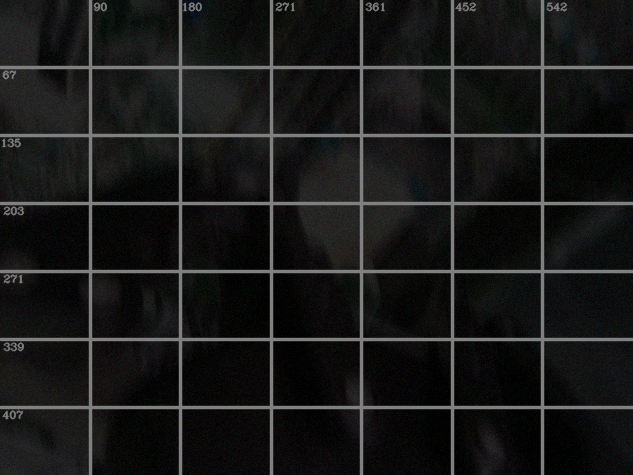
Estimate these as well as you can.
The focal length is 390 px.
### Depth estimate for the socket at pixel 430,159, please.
Its depth is about 0.184 meters.

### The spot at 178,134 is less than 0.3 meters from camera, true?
yes

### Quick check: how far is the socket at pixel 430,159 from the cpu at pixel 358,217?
Roughly 0.063 meters.

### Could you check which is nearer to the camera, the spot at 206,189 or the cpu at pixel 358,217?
the spot at 206,189

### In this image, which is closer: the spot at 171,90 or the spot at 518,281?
That's the spot at 171,90.

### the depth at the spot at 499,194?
The camera is 0.192 meters from the spot at 499,194.

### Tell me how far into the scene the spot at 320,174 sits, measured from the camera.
Around 0.136 meters.

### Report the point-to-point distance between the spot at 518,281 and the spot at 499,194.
It comes to 0.055 meters.

